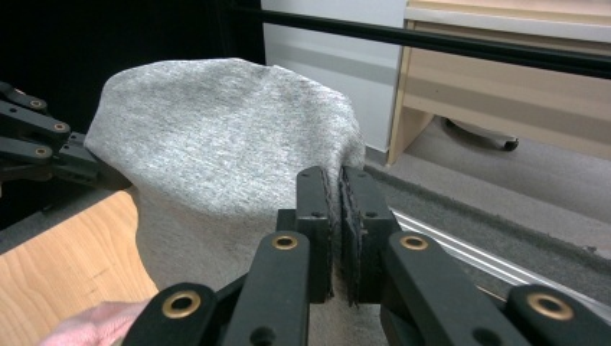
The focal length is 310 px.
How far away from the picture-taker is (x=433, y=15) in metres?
1.066

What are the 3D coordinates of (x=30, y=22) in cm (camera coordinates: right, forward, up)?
(-90.9, 103.5, 49.9)

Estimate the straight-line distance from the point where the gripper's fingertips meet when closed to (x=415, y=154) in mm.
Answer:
1594

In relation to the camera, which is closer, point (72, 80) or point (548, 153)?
point (72, 80)

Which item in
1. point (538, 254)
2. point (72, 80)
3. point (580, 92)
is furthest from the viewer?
point (72, 80)

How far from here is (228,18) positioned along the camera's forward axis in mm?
1315

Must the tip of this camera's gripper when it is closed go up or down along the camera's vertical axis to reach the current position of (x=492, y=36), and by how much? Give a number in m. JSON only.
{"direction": "up", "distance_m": 0.442}

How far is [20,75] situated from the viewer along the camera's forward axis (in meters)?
1.064

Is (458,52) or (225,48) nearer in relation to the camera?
(458,52)

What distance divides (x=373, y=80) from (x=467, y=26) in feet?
1.371

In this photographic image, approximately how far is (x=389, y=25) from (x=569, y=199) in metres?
1.042

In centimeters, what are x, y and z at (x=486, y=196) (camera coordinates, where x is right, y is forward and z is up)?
(77.6, 133.3, -10.3)

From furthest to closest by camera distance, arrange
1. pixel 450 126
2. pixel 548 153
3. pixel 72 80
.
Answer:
pixel 450 126
pixel 548 153
pixel 72 80

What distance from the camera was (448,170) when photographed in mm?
1484

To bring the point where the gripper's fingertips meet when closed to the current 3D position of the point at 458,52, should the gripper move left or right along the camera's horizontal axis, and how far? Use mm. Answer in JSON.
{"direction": "right", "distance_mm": 390}

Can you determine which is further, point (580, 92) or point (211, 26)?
point (211, 26)

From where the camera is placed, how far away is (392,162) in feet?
5.086

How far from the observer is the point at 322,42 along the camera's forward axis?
143.1cm

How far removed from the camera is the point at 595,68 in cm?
65.6

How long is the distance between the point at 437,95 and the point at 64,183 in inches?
65.71

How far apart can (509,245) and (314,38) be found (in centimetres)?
117.2

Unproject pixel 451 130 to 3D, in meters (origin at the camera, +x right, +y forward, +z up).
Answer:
(0.827, 1.759, 0.238)

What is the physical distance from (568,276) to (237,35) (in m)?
1.547

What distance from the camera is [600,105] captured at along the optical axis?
0.945 metres

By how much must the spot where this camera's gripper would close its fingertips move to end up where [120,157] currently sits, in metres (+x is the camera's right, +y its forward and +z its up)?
(-0.109, 0.057, 0.015)

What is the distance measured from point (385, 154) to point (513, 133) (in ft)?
1.764

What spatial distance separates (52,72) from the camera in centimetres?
112.6
